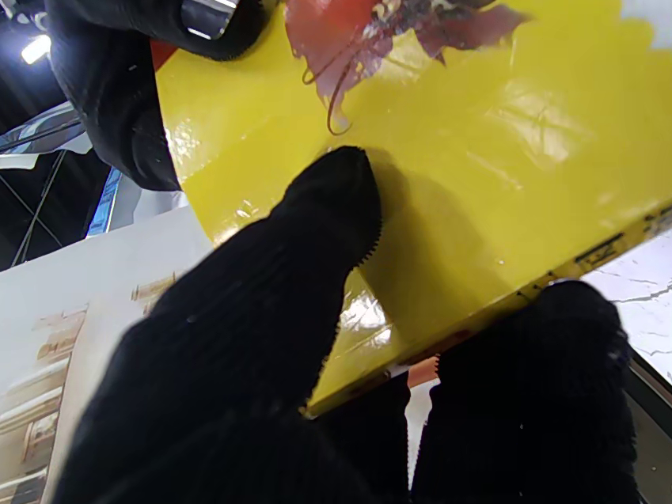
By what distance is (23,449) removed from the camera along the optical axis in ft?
2.314

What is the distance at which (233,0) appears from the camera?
0.119 m

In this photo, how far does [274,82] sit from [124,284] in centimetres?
101.5

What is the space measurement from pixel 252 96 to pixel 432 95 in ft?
0.177

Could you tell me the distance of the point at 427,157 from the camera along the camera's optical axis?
10.3cm

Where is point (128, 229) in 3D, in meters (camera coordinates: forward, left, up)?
(1.218, 0.553, 0.058)

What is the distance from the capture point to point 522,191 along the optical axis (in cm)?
9.0

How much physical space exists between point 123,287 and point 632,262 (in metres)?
0.990

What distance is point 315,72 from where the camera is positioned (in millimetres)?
118

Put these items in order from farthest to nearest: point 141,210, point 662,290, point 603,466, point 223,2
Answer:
point 141,210
point 662,290
point 223,2
point 603,466

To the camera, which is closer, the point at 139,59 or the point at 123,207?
the point at 139,59

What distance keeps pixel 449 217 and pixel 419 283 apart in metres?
0.017

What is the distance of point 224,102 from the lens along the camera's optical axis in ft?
0.432

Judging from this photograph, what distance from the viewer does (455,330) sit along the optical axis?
9.6 cm

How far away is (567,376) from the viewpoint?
84mm

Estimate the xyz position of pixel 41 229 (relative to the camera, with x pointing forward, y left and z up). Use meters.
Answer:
(3.719, 2.373, 0.175)

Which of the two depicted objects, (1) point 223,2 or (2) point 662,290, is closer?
(1) point 223,2

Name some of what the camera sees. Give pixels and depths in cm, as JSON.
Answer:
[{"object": "cover", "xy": [518, 164], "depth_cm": 9.1}]
